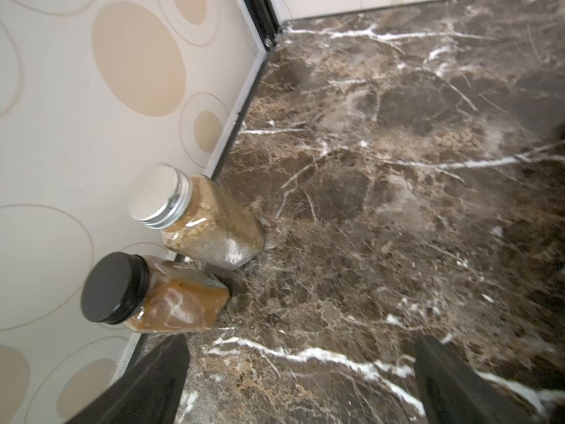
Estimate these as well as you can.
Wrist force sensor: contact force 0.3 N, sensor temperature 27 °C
**Question:** From the camera, how far is the point at (213, 290)? No need to be exact.
**Answer:** The point at (213, 290) sits about 23 centimeters away.

**Question:** Estimate depth: the silver-capped jar at pixel (202, 216). No need to be exact.
**Answer:** The silver-capped jar at pixel (202, 216) sits about 18 centimeters away.

**Question:** What is the distance between the silver-capped jar at pixel (202, 216) and the black-capped jar at pixel (162, 294), measured point to point? No need to be exact.
**Answer:** roughly 6 centimeters

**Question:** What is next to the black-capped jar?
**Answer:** A jar with a silver cap is next to the black-capped jar.

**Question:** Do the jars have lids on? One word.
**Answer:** Yes

**Question:** At what distance from the camera does the black-capped jar at pixel (162, 294) appear? No need to be exact.
**Answer:** 18 centimeters.

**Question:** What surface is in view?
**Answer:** A brown marble-look countertop

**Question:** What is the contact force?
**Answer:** The contact force is 0.3 N.

